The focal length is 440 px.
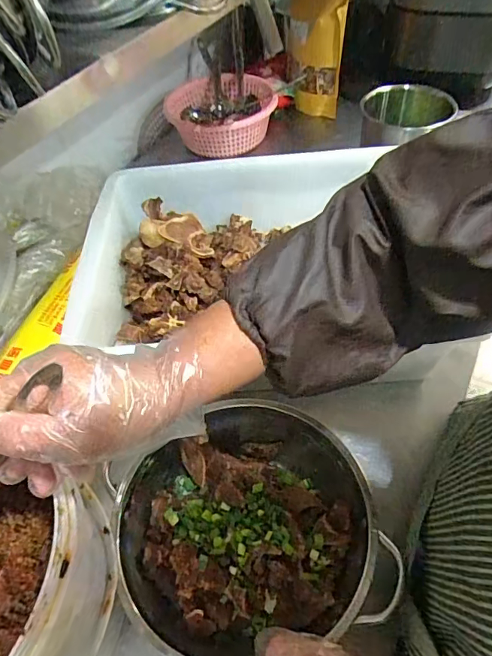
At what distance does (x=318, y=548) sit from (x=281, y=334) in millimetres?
286

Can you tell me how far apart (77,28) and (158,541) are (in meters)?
0.677

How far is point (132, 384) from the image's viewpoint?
273mm

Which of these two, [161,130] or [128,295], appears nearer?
[128,295]

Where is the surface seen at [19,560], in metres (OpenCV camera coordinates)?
(-0.208, 0.214, 0.406)

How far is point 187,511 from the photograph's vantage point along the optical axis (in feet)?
1.634

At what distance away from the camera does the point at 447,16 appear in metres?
1.024

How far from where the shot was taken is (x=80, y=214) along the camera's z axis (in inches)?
31.18

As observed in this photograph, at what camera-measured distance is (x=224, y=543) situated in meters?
0.460

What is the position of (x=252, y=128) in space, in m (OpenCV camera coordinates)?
(0.015, -0.441, 0.996)

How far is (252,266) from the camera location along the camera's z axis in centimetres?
30.9

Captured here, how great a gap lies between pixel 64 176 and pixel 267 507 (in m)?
0.661

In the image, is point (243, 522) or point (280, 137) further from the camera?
point (280, 137)

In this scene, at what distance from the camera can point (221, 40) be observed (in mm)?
1261

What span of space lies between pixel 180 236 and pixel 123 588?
1.610 ft

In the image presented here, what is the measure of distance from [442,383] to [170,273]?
418mm

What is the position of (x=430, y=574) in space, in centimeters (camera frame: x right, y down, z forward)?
(16.8, 22.5, 39.9)

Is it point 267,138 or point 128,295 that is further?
point 267,138

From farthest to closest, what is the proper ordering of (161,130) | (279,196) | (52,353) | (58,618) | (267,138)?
(161,130) > (267,138) > (279,196) > (58,618) > (52,353)

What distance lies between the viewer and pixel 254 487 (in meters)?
0.479

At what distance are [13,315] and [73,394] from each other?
493mm

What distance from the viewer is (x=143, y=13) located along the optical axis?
611mm

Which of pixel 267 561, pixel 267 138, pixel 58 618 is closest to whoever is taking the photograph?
pixel 58 618
